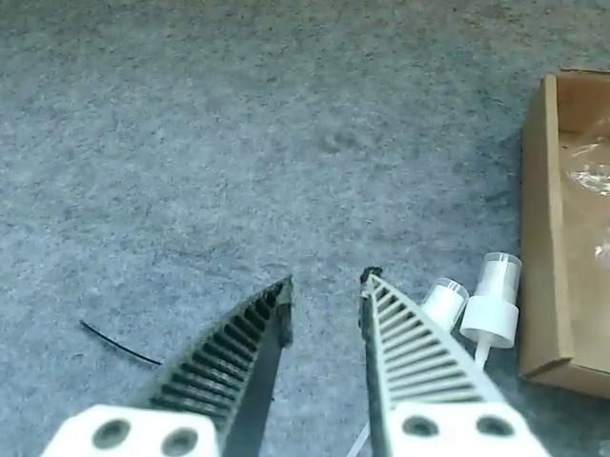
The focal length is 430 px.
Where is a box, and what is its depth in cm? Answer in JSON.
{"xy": [544, 238], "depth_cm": 18.9}
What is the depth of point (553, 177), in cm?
19.4
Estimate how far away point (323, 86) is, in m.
0.290
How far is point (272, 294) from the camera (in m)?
0.128
